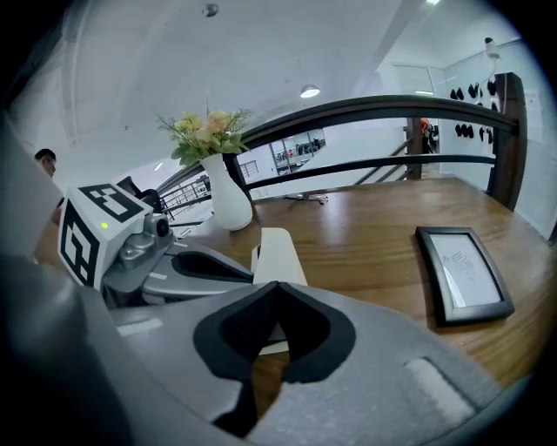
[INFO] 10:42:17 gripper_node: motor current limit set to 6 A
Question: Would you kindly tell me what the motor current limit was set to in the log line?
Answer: It was set to 6 A.

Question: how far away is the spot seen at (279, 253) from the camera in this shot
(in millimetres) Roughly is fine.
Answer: 155 mm

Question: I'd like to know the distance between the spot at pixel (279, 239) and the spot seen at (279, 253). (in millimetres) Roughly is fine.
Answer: 27 mm

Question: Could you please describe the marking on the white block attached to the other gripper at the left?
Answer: It has black-and-white square patterns that look like fiducial markers.

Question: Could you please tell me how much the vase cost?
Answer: I can't tell from the photo.

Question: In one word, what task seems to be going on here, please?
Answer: Grasping

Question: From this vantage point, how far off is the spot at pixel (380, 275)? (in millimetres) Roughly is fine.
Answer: 135 mm

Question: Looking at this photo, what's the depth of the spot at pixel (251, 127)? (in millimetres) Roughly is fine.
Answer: 479 mm

